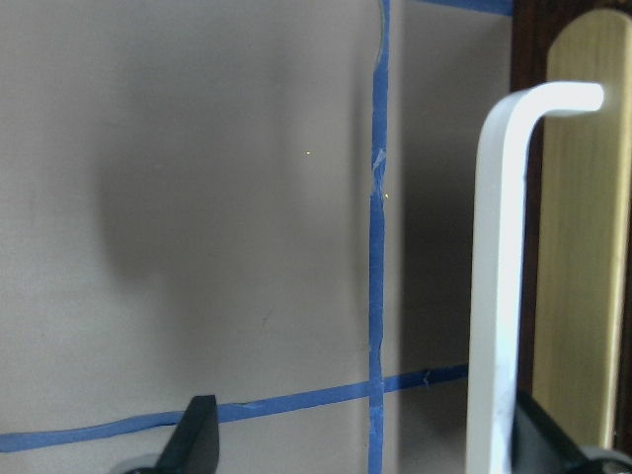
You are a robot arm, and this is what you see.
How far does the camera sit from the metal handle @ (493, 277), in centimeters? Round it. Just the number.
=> 14
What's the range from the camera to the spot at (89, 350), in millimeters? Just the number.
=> 236
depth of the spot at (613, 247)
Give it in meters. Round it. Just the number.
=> 0.15
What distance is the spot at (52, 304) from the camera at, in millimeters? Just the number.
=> 228
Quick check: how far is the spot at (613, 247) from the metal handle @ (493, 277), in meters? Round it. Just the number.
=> 0.04
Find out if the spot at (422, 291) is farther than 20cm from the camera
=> Yes
